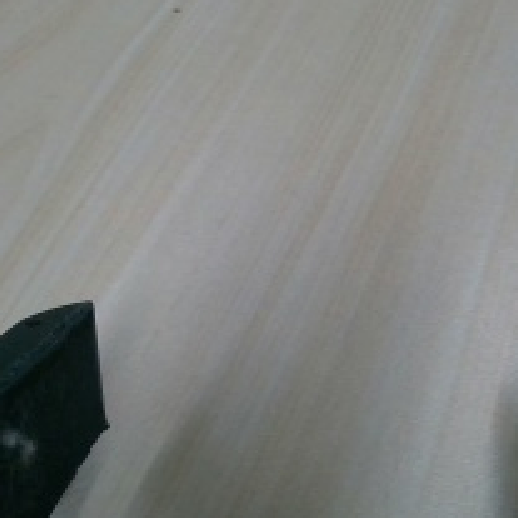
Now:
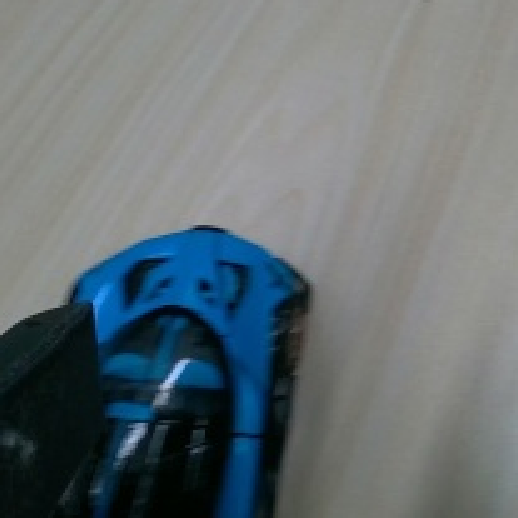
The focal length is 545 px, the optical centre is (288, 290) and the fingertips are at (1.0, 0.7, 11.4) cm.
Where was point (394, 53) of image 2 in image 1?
[121, 68]
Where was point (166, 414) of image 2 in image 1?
out of view
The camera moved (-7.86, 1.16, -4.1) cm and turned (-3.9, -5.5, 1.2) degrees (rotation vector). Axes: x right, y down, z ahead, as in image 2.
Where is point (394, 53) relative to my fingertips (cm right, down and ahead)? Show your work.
Match in image 1: (121, 68)
Lens distortion: small
Corrected for the turn = (121, 68) rotated by (3.9, 5.5, -1.2) degrees = (168, 33)
Disparity in x = 168 - 394 = -226 px
Pixels from centre = 168 - 288 = -120 px
Depth = (focal length · move right - pixels from centre · move ahead) / disparity = (545 · (-7.86) - (-120) · (-4.1)) / (-226) = (-4283.7 - 492) / (-226) = -4775.7 / (-226) = 21.1 cm
Right of the camera = (x - centre x) · depth / focal length = (394 - 288) · 21.1 / 545 = 4.1 cm
Down from the camera = (y - centre y) · depth / focal length = (53 - 290) · 21.1 / 545 = -9.2 cm
From the fingertips = (right, down, depth) - fingertips = (4.1, -9.2, 21.1) - (1.0, 0.7, 11.4) = (3.1, -9.9, 9.7) cm
If I closed now, would that point be between the fingertips? no
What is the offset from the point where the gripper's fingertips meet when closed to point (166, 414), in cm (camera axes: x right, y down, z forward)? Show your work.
Match in image 1: out of view, so can't triangulate
Estimated depth ≈ 13.1 cm
Right of the camera = (x - centre x) · depth / focal length = (166 - 288) · 13.1 / 545 = -2.9 cm
Down from the camera = (y - centre y) · depth / focal length = (414 - 290) · 13.1 / 545 = 3.0 cm
From the fingertips = (right, down, depth) - fingertips = (-2.9, 3.0, 13.1) - (1.0, 0.7, 11.4) = (-3.9, 2.3, 1.7) cm
If I closed now, would that point be between the fingertips? no
